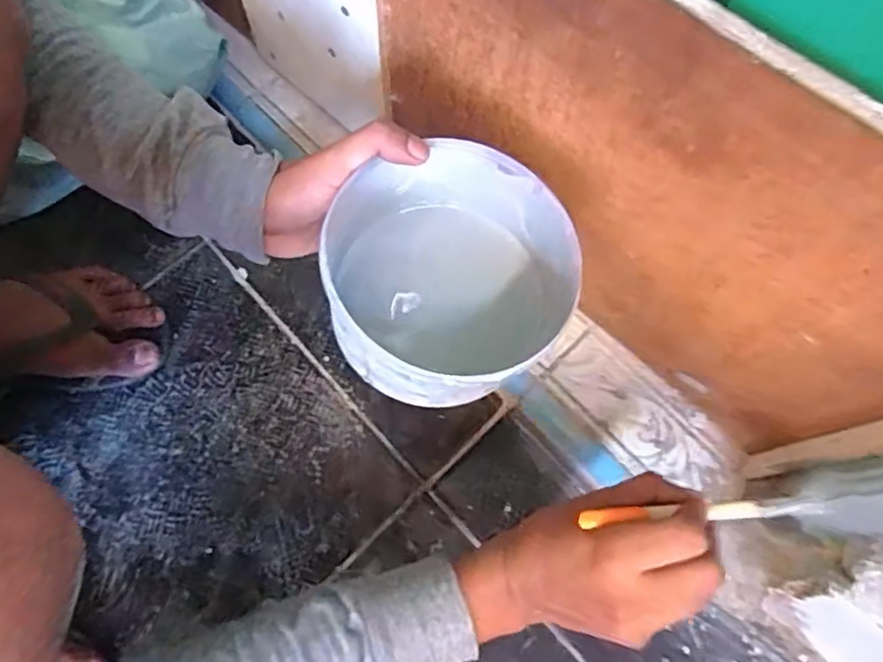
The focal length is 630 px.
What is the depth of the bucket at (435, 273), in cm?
37.6
